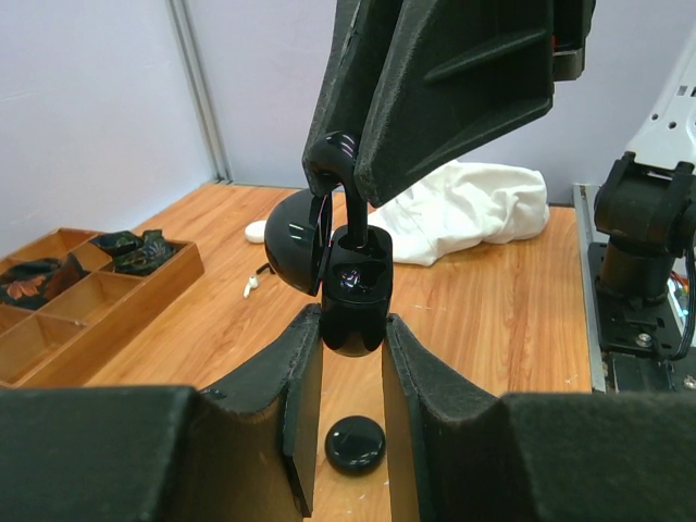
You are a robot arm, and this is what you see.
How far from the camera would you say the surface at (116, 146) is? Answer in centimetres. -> I'd say 73.0cm.
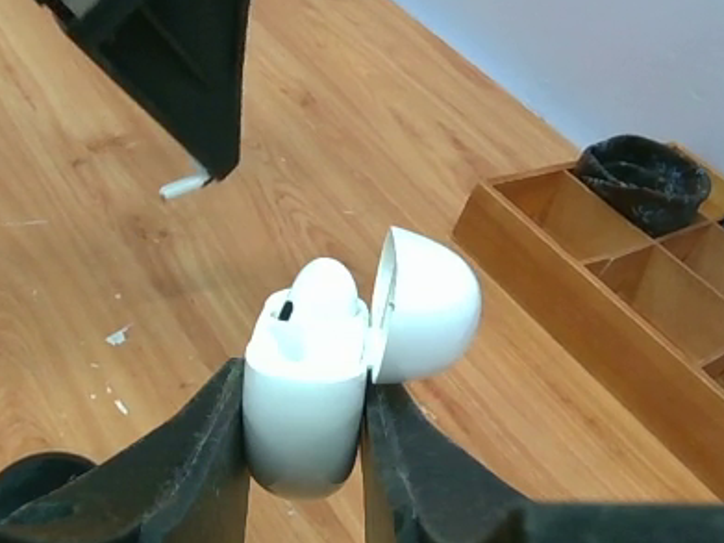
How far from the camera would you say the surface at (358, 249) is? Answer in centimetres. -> I'd say 45.8cm.
